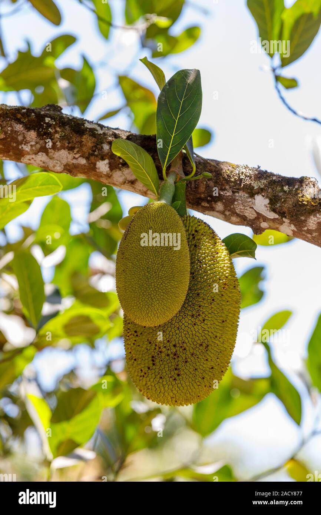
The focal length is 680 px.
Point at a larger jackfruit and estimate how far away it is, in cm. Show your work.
Position in the image: (191, 330)
Edges: (162, 402), (221, 240)
Size in the image = sqrt((221 - 162)^2 + (402 - 240)^2) = 172 px
Actual size ≈ 27.0 cm
Distance = focal length * actual size / size in the image = 680 * 27.0 / 172 = 106.7 cm
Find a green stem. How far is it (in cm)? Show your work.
Position in the image: (181, 197)
Edges: (179, 180), (182, 216)
Size in the image = sqrt((182 - 179)^2 + (216 - 180)^2) = 36 px
Actual size ≈ 5.7 cm
Distance = focal length * actual size / size in the image = 680 * 5.7 / 36 = 107.7 cm
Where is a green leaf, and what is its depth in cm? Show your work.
Position in the image: (178, 113)
Edges: (163, 168), (189, 69)
Size in the image = sqrt((189 - 163)^2 + (168 - 69)^2) = 102 px
Actual size ≈ 16.3 cm
Distance = focal length * actual size / size in the image = 680 * 16.3 / 102 = 108.7 cm
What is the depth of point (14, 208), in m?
1.202
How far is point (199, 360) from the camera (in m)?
1.050
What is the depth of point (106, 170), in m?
1.178
